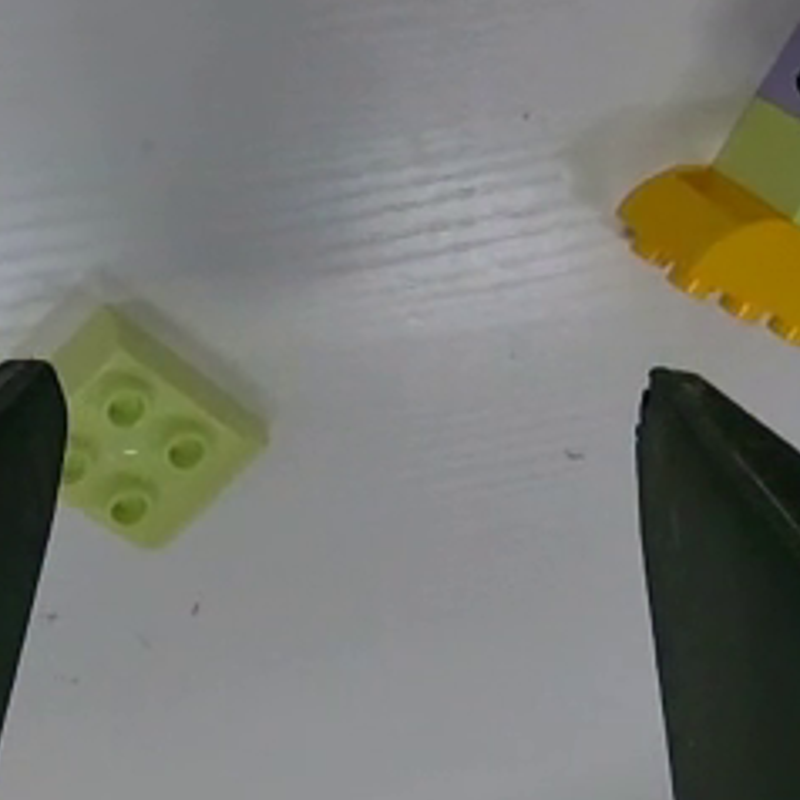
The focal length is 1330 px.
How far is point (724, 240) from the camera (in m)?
0.266
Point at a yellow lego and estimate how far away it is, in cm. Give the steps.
Location: (727, 247)
Opposite edges: (737, 314), (791, 221)
Size in the image = √((791 - 737)² + (314 - 221)²) = 108 px
Actual size ≈ 2.2 cm
Depth = focal length × actual size / size in the image = 1330 × 2.2 / 108 = 27.1 cm
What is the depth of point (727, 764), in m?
0.101
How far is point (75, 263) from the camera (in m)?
0.256
